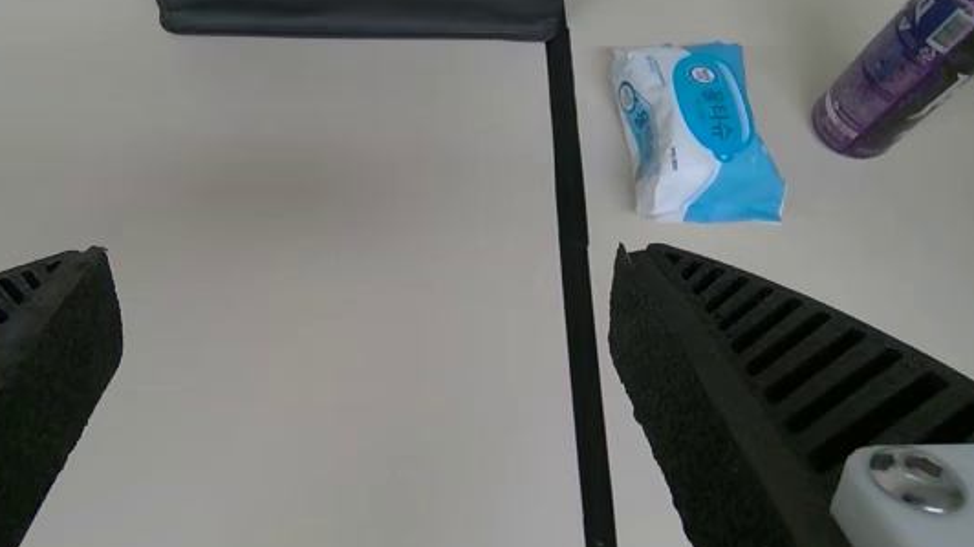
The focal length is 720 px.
the wipes pack near (705, 167) overall length: 11.8cm
object width the wipes pack near (705, 167): 7.7cm
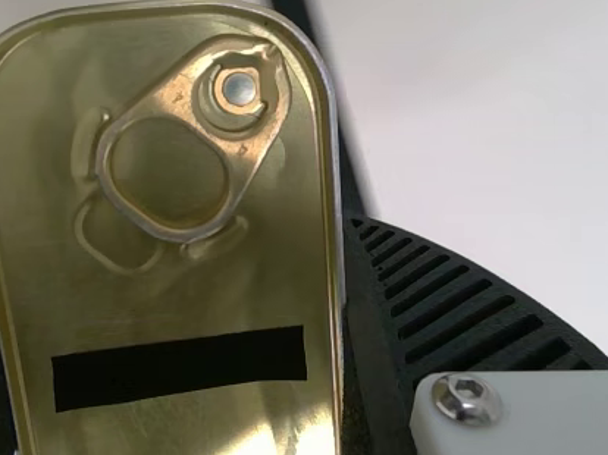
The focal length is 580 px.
the black strip near (135, 373) overall length: 3.8cm
